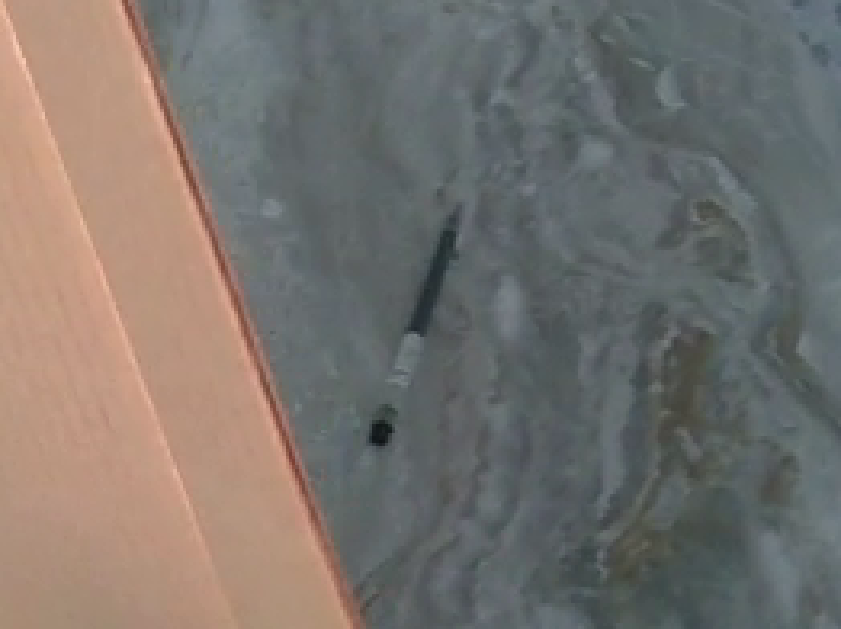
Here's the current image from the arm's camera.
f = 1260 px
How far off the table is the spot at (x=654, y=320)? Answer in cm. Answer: 0.0
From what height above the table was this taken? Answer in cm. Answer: 44.6
